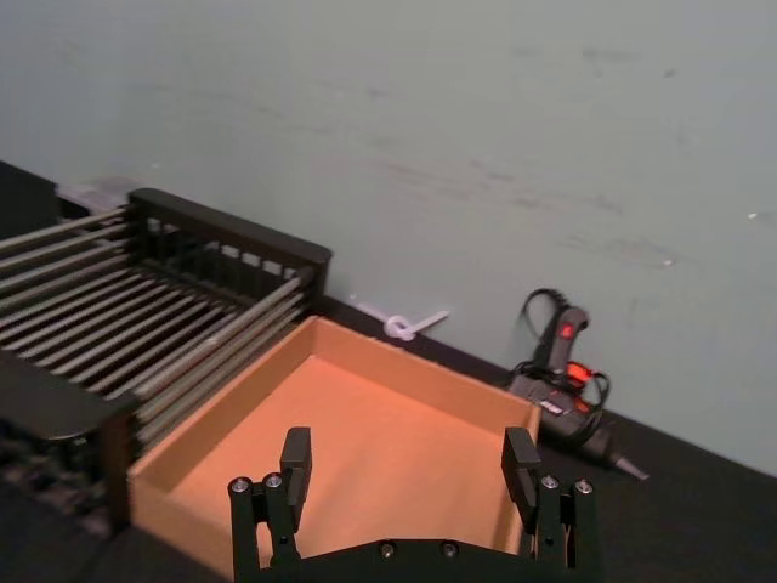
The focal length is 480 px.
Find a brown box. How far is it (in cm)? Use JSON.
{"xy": [408, 431], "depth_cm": 36.9}
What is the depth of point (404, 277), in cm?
48.6
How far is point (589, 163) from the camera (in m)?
0.373
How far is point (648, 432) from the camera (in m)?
0.426
